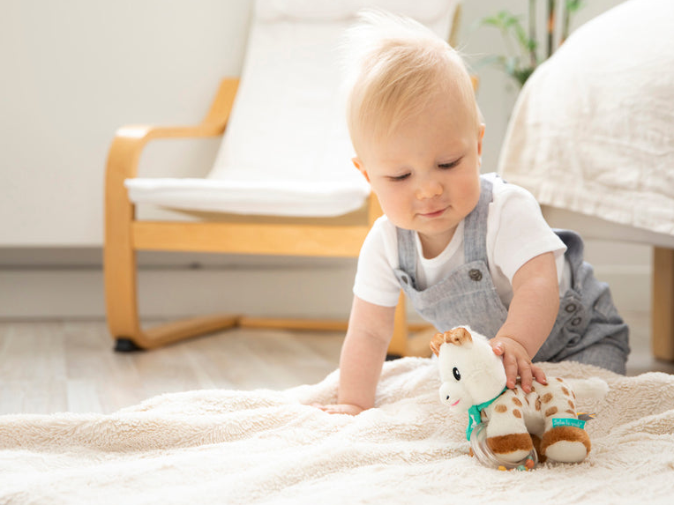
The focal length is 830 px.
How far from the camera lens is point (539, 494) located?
2.36ft

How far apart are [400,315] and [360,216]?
220 millimetres

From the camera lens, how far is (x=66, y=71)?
2.20 metres

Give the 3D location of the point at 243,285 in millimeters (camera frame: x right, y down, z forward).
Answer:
(-266, 95, 2336)

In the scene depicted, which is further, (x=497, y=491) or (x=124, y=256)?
(x=124, y=256)

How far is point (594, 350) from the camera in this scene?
46.3 inches

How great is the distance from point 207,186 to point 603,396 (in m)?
0.93

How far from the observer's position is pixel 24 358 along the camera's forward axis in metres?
1.66

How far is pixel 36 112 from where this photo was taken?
7.19ft

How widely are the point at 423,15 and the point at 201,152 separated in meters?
0.71

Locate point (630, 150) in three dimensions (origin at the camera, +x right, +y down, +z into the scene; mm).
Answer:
(443, -154, 1258)

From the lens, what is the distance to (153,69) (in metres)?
2.26

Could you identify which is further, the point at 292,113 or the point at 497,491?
the point at 292,113

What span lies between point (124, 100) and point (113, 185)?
23.0 inches

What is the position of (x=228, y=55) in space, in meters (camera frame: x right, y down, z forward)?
(-0.31, -0.55, 2.32)

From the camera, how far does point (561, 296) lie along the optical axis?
1135 millimetres

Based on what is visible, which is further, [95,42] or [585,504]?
[95,42]

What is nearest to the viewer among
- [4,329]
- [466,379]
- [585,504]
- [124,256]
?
[585,504]

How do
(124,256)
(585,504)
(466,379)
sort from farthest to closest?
(124,256)
(466,379)
(585,504)

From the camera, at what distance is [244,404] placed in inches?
39.8

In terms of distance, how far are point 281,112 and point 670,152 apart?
1.18m

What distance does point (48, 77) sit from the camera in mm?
2192

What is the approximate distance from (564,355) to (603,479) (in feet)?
1.39
